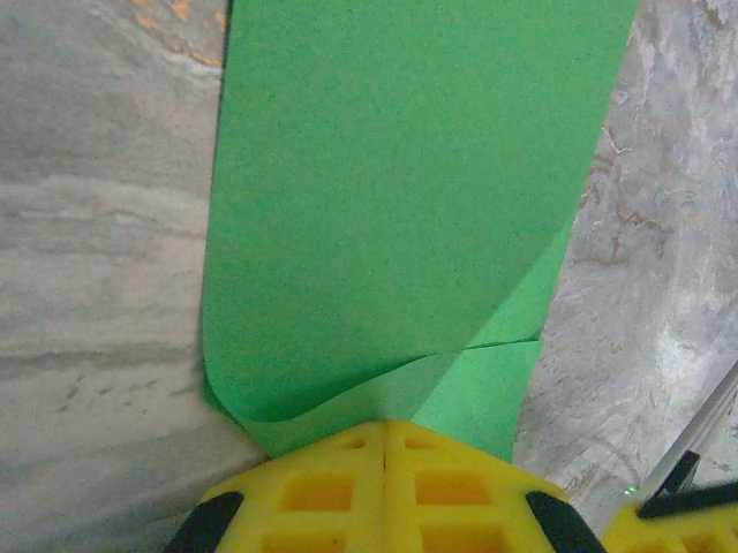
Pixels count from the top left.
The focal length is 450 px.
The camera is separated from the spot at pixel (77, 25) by 4.3 cm.
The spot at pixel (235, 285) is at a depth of 6.2 cm.
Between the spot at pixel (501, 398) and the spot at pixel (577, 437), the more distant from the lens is the spot at pixel (577, 437).
